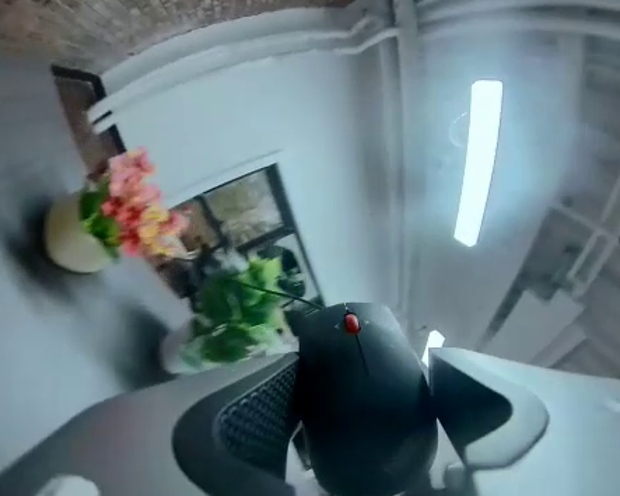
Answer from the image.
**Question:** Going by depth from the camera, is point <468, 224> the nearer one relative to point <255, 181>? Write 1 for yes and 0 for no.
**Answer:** 1

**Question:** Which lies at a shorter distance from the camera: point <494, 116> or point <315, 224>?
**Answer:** point <494, 116>

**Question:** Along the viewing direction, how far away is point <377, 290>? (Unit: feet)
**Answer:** 13.4

